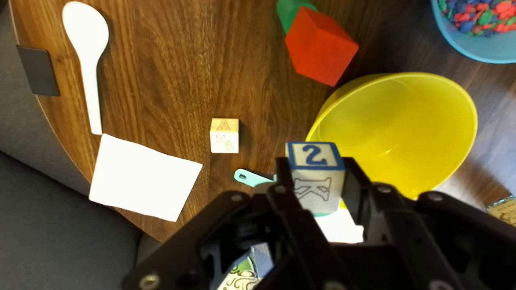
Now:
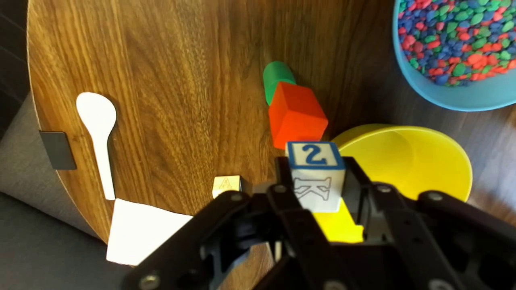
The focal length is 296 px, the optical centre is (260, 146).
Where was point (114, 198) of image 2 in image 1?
[101, 133]
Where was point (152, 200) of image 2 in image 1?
[142, 138]
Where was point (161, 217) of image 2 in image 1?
[152, 159]
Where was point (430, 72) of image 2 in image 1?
[456, 17]
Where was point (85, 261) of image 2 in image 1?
[59, 209]
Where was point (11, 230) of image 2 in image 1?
out of view
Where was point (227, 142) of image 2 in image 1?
[229, 80]
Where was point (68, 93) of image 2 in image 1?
[53, 2]
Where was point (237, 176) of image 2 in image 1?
[236, 119]
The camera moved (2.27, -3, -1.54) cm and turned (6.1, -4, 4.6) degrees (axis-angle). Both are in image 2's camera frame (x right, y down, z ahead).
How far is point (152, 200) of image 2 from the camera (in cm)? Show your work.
Same point in image 1: (142, 138)
Lens distortion: small
Corrected for the turn = (142, 138) rotated by (-6.1, 4, -4.6) degrees = (166, 178)
Disparity in y = 178 − 200 = -22 px
Pixels from centre = 178 − 146 = 32 px
Depth = (focal length × move down − pixels from centre × move ahead) ÷ disparity = (296 × (-3) − 32 × (-1.54)) ÷ (-22) = (-888 − (-49.28)) ÷ (-22) = -838.72 ÷ (-22) = 38.1 cm
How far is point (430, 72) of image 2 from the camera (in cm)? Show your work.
Same point in image 1: (456, 17)
Lens distortion: small
Corrected for the turn = (456, 17) rotated by (-6.1, 4, -4.6) degrees = (468, 32)
Disparity in y = 32 − 72 = -40 px
Pixels from centre = 32 − 146 = -114 px
Depth = (focal length × move down − pixels from centre × move ahead) ÷ disparity = (296 × (-3) − (-114) × (-1.54)) ÷ (-40) = (-888 − 175.56) ÷ (-40) = -1063.56 ÷ (-40) = 26.6 cm
